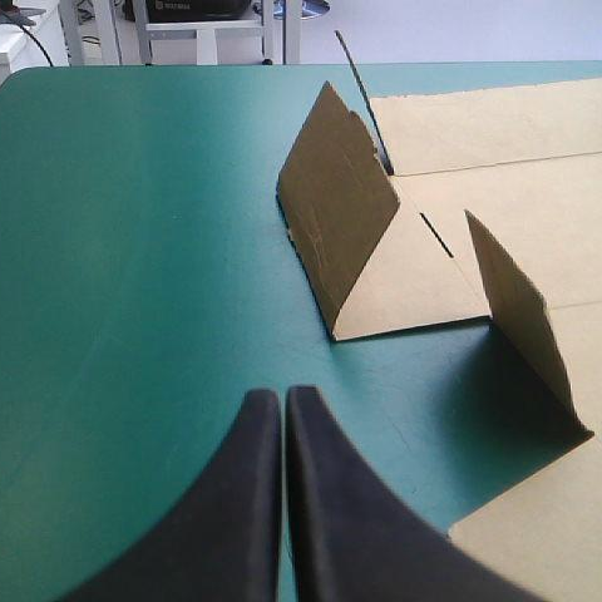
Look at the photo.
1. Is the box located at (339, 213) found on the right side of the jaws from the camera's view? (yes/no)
yes
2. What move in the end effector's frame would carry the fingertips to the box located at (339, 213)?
41 millimeters right, 37 millimeters down, 289 millimeters forward
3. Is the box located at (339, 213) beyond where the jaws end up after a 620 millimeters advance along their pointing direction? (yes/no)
no
